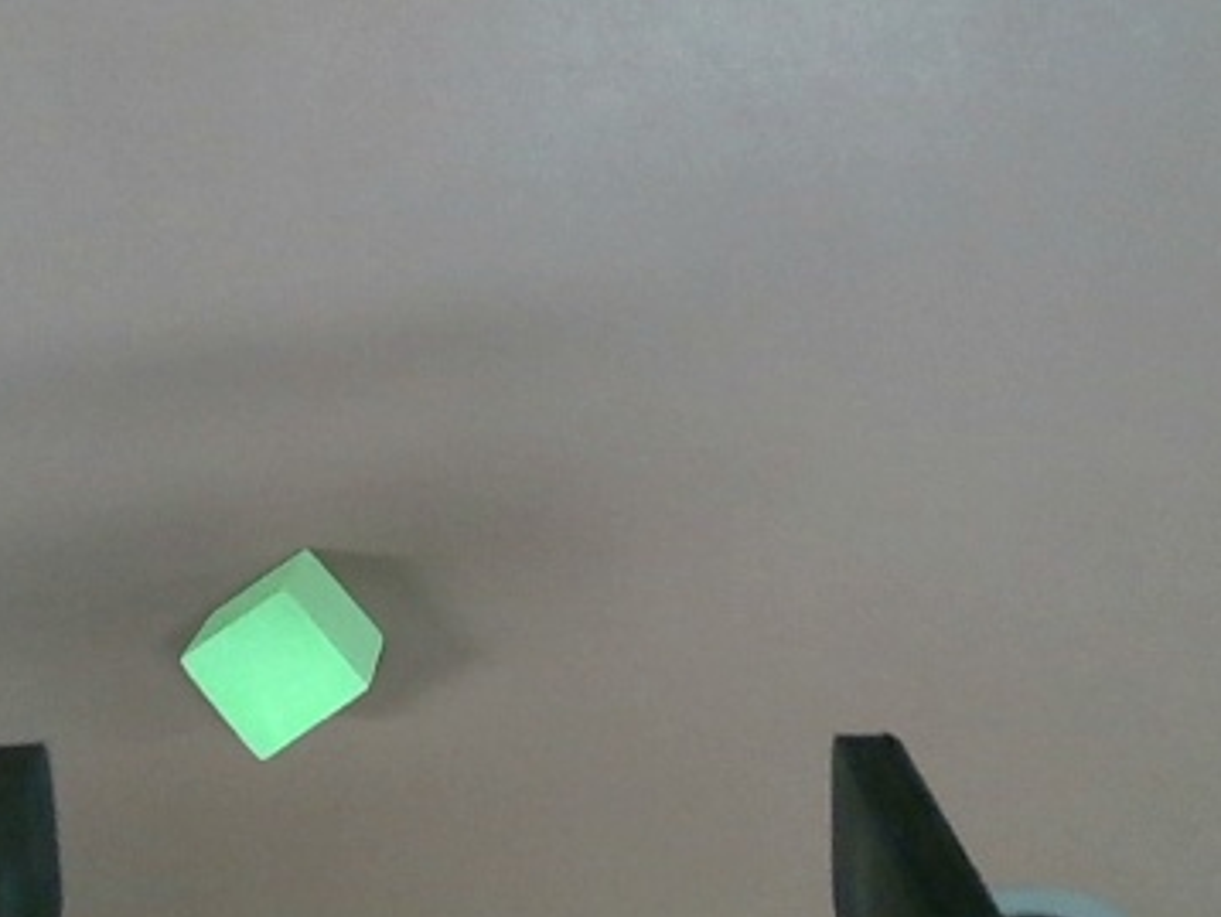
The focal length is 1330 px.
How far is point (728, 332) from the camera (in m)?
0.62
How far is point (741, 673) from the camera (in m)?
0.64
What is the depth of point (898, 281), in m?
0.62
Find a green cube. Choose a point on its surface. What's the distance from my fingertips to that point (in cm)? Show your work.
Where the fingertips would meet: at (449, 755), depth ≈ 16.4 cm
Green cube: at (281, 652), depth ≈ 57.6 cm
Forward = object depth - fingertip depth = 57.6 - 16.4 = 41.2 cm
Right of the fingertips ≈ -10.1 cm
Down from the fingertips ≈ 10.5 cm
Total distance = √(forward² + right² + down²) = √(41.2² + (-10.1)² + 10.5²) = 43.7 cm
